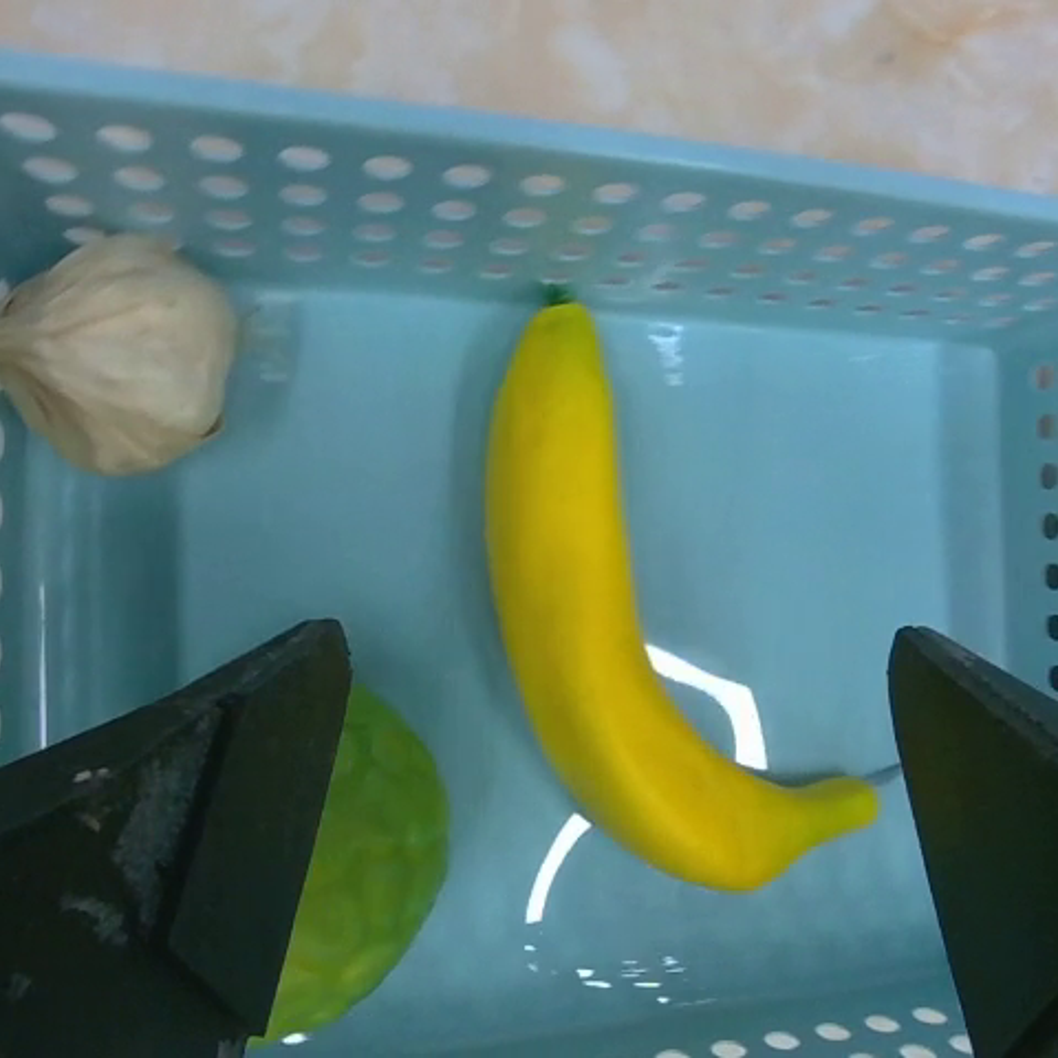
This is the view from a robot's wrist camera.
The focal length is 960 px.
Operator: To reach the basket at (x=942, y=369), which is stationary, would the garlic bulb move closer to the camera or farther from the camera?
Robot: farther
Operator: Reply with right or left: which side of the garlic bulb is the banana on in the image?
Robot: right
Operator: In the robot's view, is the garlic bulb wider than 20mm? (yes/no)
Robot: yes
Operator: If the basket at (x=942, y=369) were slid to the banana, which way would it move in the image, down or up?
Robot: down
